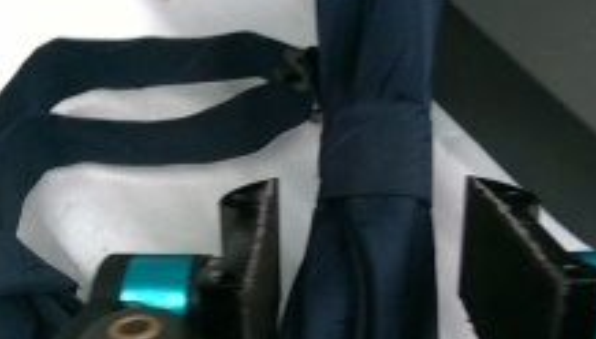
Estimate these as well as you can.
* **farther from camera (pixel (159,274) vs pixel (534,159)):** Pixel (534,159).
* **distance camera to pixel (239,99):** 5.5 in.
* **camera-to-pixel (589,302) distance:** 2.7 in.
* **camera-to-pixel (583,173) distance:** 4.7 in.
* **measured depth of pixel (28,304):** 4.3 in.
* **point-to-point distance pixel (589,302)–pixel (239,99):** 3.6 in.
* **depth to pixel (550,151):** 4.9 in.
